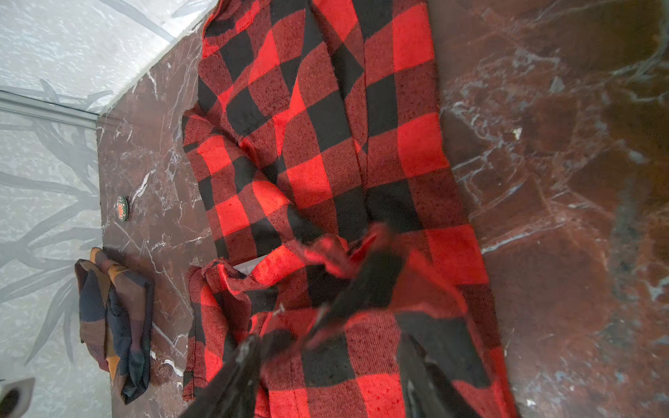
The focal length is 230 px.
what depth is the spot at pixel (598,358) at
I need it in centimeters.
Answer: 13.1cm
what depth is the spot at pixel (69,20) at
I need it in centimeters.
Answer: 35.3cm
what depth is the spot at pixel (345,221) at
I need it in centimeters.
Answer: 20.3cm
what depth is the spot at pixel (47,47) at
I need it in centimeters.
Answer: 39.4cm
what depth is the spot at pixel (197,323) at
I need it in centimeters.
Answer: 23.3cm
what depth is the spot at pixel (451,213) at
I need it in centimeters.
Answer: 16.0cm
